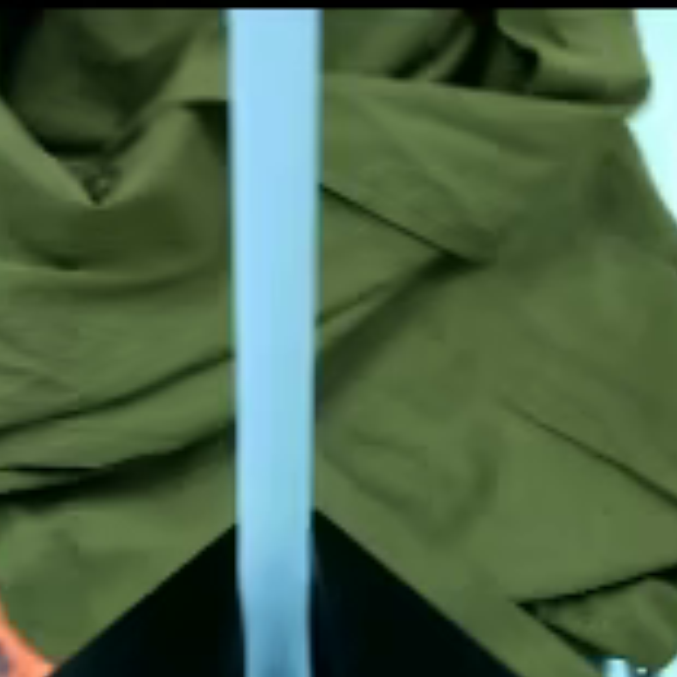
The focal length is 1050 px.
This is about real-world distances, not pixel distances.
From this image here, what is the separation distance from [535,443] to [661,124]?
0.170 m

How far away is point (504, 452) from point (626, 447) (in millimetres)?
50

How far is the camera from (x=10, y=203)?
392mm

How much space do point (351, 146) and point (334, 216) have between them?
0.029 m

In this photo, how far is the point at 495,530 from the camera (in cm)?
42.1

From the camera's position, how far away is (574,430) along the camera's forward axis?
44.4 centimetres

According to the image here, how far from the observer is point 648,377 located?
448 mm

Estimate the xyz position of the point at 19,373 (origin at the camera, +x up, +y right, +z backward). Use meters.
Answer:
(-0.013, -0.116, -0.376)

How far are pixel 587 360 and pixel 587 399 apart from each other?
0.056 ft

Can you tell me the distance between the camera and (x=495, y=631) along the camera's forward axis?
40.8cm

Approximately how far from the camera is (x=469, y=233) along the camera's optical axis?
18.18 inches

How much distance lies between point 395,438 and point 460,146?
0.126 m

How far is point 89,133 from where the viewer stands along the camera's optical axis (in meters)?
0.446

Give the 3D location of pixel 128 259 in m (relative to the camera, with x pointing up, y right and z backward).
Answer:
(0.031, -0.082, -0.408)

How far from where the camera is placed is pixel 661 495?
1.423ft

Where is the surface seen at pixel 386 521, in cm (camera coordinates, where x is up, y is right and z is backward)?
(-7.3, 1.9, -41.4)

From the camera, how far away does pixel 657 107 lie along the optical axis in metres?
0.506

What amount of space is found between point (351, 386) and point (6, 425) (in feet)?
0.469
